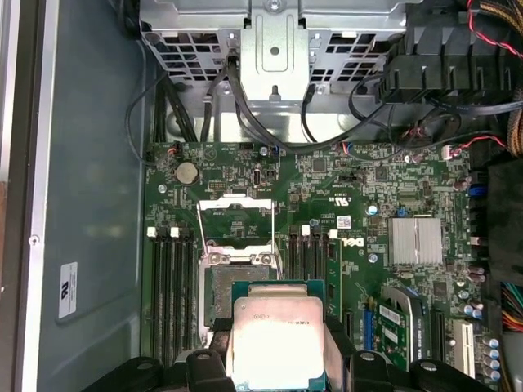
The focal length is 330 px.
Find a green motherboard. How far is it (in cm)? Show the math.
Pixel: (340, 204)
Edge pixels: (144, 251), (470, 257)
Apparent size = sqrt((470 - 144)^2 + (257 - 251)^2) = 326 px
Real size: about 29.9 cm
Distance = focal length * real size / apparent size = 330 * 29.9 / 326 = 30.3 cm
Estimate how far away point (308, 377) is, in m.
0.15
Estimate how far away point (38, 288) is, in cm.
14.9
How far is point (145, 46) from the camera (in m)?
0.30
